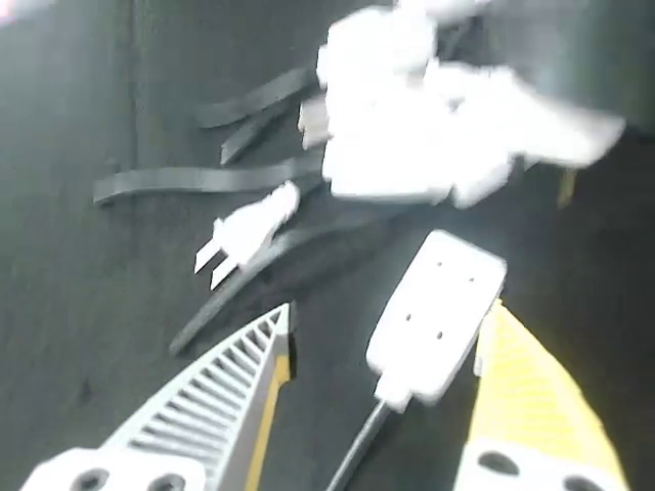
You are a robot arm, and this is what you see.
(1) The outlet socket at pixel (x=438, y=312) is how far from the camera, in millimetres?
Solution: 162mm.
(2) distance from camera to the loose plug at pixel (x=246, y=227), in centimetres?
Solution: 20.6cm.
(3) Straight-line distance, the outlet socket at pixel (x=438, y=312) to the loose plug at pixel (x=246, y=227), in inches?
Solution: 3.6in.
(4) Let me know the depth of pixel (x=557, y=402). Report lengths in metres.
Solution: 0.085m.
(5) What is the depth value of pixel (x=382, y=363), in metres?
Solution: 0.161m.
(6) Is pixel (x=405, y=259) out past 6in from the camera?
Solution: Yes.
